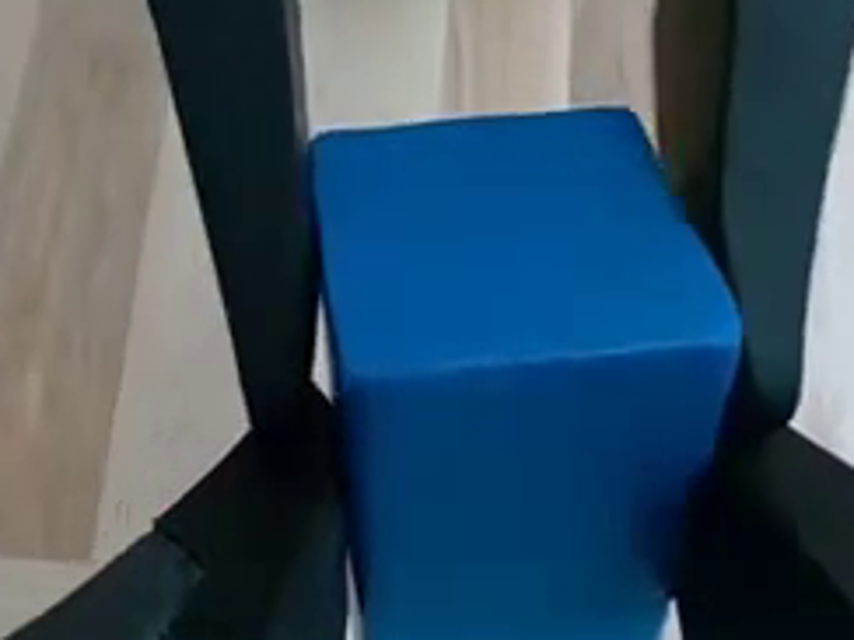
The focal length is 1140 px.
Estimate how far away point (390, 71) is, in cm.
37.8
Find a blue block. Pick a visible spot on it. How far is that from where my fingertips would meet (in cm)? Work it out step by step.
Where the fingertips would meet: pixel (472, 437), depth: about 10.9 cm
Blue block: pixel (533, 313), depth: about 8.3 cm
Ahead = object depth - fingertip depth = 8.3 - 10.9 = -2.6 cm
Right of the fingertips: about 0.2 cm
Down from the fingertips: about -1.3 cm
Distance = sqrt(ahead^2 + right^2 + down^2) = sqrt((-2.6)^2 + 0.2^2 + (-1.3)^2) = 2.9 cm
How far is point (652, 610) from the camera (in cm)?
9.9
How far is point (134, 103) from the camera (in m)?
0.360
